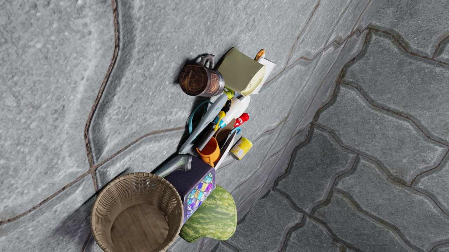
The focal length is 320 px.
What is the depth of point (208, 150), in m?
1.127
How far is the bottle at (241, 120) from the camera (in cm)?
131.9
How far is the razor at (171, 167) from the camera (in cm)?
103.2
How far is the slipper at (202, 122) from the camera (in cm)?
101.8
